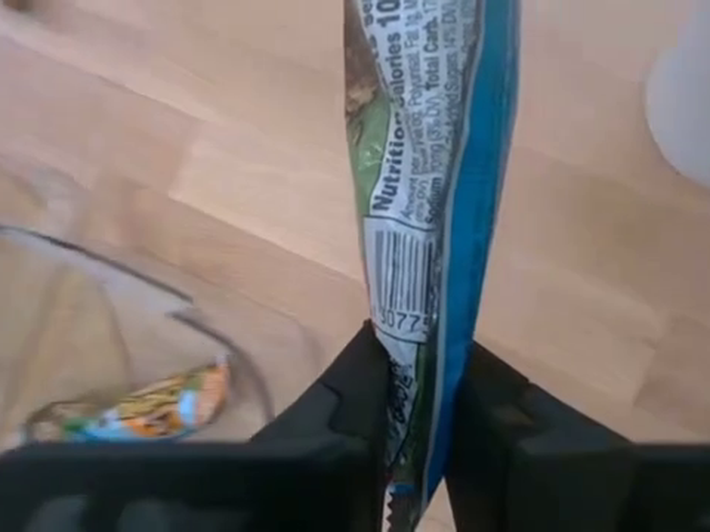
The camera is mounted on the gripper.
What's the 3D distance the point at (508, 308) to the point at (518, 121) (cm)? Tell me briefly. Looks like 9.6 cm.
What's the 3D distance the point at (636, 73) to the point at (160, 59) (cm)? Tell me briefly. Looks like 26.3 cm.
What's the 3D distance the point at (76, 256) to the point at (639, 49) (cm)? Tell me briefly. Looks like 32.9 cm.
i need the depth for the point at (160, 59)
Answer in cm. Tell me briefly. About 28.4 cm from the camera.
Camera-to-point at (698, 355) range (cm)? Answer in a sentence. It's about 22.1 cm away.
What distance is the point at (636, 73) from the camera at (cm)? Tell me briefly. Maybe 23.2 cm.
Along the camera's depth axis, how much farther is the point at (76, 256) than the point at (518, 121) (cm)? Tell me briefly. 4.3 cm farther.
